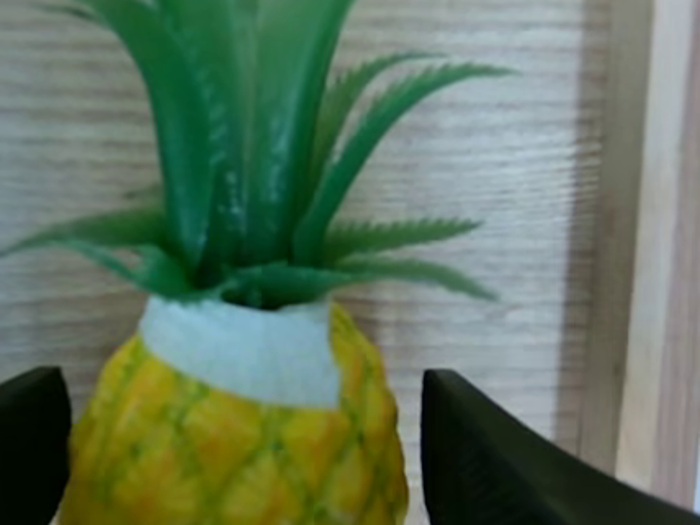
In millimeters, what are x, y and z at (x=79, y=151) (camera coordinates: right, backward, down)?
(-55, -125, -23)

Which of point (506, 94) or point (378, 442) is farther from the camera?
point (506, 94)

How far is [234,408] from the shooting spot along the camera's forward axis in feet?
0.265

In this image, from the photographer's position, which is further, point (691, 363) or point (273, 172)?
point (691, 363)

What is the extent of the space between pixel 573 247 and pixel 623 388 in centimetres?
3.1

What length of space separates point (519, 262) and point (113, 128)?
0.092 metres

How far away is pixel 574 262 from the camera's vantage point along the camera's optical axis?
145mm

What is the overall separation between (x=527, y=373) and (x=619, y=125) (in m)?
0.059

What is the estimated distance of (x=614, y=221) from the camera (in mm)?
136

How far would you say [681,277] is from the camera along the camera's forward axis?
0.160m

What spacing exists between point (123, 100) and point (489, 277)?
0.285ft

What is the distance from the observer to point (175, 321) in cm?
8.3

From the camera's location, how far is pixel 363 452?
0.088 m

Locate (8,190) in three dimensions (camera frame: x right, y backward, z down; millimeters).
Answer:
(-69, -124, -15)

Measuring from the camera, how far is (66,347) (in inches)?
5.23

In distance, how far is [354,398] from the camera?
8.9 centimetres

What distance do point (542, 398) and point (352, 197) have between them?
65 mm

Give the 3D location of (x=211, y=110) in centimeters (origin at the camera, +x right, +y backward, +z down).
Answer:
(-1.7, -7.7, -1.9)

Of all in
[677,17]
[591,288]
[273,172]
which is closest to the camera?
[273,172]

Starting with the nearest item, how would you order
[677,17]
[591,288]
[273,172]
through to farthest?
[273,172] < [677,17] < [591,288]

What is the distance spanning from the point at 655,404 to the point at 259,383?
3.74 inches

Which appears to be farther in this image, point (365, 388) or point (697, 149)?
point (697, 149)

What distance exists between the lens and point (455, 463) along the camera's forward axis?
0.324 ft
